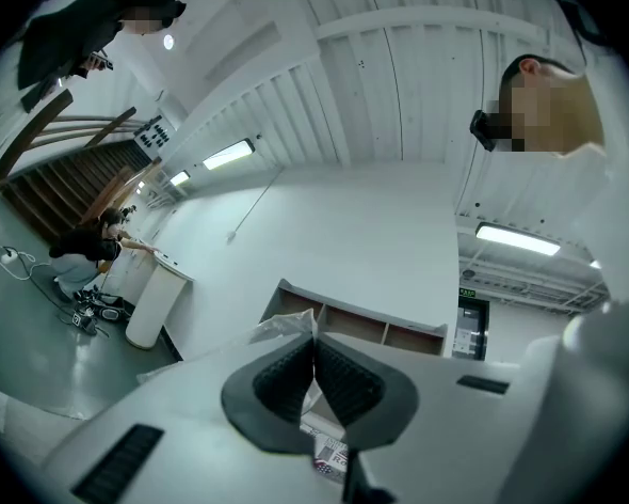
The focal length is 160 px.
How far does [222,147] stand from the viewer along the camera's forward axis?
7.367ft

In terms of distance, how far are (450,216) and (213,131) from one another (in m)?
3.271

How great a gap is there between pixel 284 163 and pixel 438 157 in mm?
1952

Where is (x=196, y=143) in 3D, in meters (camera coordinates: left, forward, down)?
(2.238, 2.296, -2.075)

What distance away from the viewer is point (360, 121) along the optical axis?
50.66 inches

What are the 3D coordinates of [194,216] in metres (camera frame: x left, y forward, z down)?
(2.287, 2.605, -0.685)

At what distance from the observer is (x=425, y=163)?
51.05 inches

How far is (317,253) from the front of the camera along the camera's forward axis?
45.37 inches

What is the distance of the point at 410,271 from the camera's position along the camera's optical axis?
0.848m

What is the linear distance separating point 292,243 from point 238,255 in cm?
59.4

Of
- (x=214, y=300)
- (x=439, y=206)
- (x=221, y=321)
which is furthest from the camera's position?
(x=214, y=300)

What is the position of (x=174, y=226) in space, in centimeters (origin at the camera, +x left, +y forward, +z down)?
(315.1, 290.5, -56.6)

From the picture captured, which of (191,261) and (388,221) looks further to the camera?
(191,261)

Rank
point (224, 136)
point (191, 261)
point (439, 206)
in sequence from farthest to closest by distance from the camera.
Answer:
point (224, 136), point (191, 261), point (439, 206)

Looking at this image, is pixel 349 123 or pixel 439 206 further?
pixel 349 123

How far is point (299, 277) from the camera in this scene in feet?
3.599

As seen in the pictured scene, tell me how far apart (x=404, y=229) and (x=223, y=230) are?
194.9cm

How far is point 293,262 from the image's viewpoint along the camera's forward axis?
118.5 centimetres

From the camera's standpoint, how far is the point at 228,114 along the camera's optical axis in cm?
166.6

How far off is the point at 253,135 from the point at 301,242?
1.847 m

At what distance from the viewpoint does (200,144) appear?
229.3cm

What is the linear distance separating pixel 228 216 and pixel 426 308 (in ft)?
7.560

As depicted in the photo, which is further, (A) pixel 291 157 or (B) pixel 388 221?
(A) pixel 291 157
